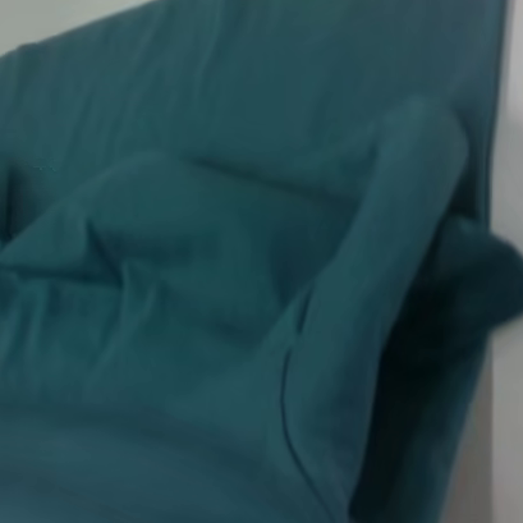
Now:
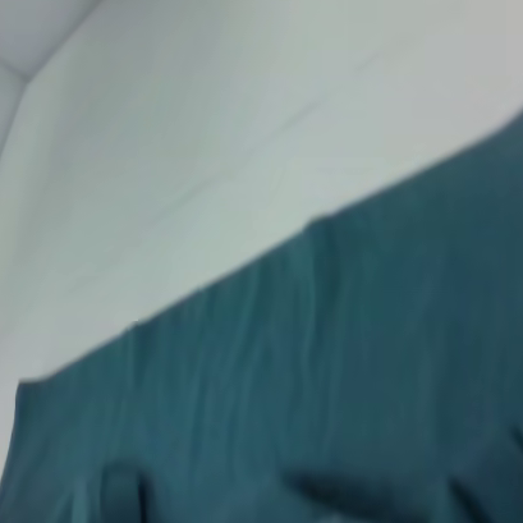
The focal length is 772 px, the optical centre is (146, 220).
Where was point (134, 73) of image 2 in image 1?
out of view
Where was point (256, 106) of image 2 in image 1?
out of view
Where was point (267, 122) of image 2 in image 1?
out of view
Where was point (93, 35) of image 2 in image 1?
out of view
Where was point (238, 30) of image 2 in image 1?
out of view
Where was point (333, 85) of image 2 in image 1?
out of view
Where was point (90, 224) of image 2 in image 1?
out of view
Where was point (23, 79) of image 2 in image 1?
out of view
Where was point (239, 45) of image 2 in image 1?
out of view
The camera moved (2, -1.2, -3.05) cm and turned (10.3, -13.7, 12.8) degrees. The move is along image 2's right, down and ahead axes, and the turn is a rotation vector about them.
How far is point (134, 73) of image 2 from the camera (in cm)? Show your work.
Match in image 1: out of view, so can't triangulate
Estimated depth ≈ 93.0 cm
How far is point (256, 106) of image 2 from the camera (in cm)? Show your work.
Match in image 1: out of view, so can't triangulate
Estimated depth ≈ 62.1 cm
